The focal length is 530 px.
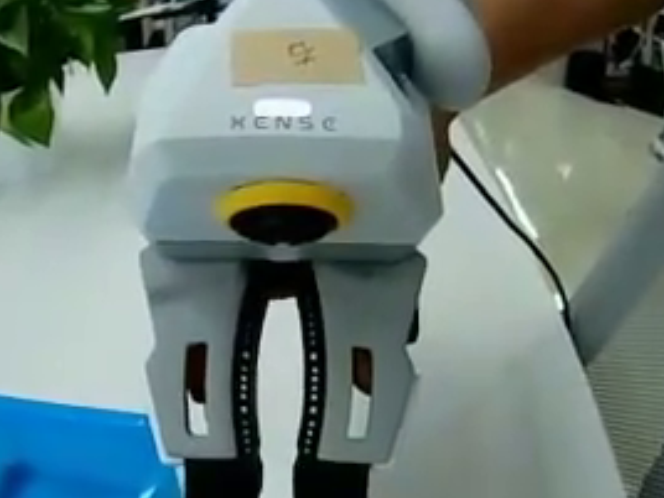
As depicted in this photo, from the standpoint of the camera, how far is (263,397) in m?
0.30

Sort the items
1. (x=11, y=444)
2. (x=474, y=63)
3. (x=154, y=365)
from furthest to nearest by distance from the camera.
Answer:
(x=11, y=444)
(x=154, y=365)
(x=474, y=63)

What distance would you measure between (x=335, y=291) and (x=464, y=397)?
0.19m

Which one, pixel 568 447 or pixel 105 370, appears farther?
pixel 105 370

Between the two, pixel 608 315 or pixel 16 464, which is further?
pixel 608 315

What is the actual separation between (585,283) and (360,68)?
1.119ft

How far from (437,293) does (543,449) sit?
0.16m

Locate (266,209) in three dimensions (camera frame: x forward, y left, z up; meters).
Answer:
(0.101, 0.013, 0.008)

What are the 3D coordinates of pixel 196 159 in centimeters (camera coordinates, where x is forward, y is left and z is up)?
(9.2, 2.4, 1.7)

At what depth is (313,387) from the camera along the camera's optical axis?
151 millimetres

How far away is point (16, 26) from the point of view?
0.44m

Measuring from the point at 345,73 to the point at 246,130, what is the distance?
0.88 inches

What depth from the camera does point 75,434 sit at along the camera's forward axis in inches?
8.51

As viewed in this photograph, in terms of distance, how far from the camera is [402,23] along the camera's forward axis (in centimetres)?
10.5

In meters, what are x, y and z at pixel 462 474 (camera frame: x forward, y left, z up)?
(0.251, -0.071, -0.116)

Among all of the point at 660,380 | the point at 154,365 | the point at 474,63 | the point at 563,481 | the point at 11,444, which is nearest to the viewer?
the point at 474,63

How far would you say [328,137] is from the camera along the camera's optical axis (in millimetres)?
92

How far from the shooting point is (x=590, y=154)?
3.39 metres

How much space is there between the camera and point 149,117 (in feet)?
0.31

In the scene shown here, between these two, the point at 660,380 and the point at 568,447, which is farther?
the point at 660,380

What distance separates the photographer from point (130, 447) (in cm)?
21.6

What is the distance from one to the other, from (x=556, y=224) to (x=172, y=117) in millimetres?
2582
